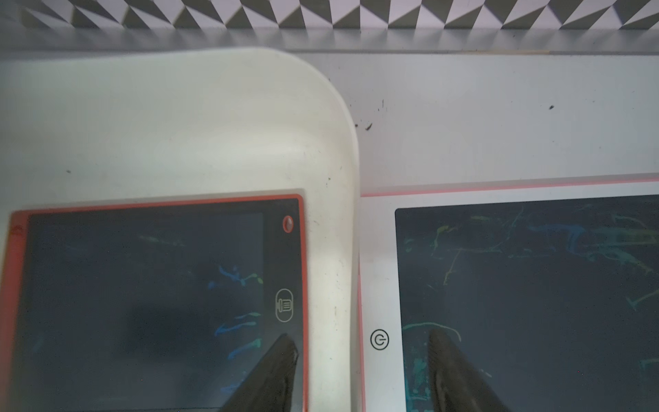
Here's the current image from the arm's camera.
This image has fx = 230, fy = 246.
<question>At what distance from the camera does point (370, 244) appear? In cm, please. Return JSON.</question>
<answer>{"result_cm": 17.3}</answer>
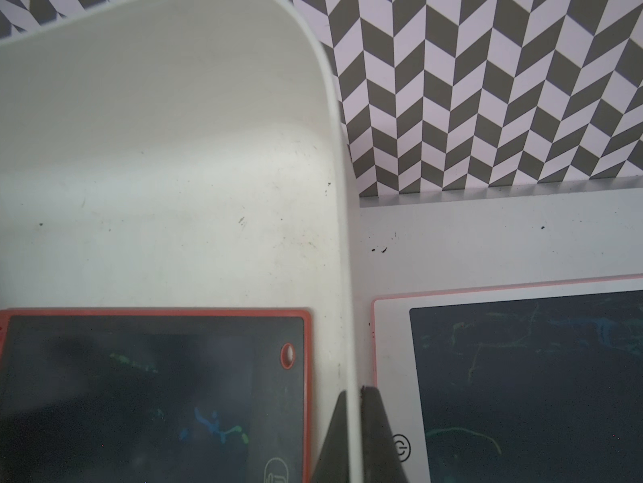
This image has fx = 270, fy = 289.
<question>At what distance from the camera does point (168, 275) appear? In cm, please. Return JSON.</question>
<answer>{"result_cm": 13.4}</answer>
